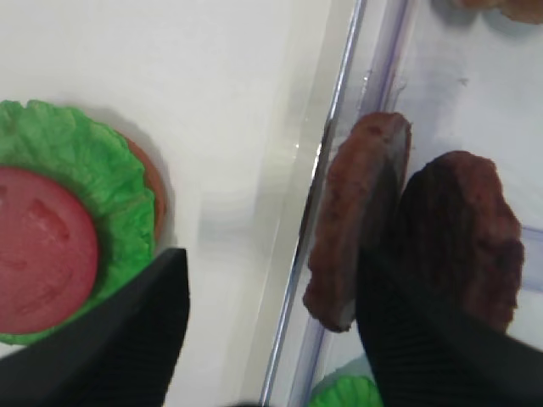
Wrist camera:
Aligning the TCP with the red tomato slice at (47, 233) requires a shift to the left.
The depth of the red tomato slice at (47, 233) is 19 centimetres.
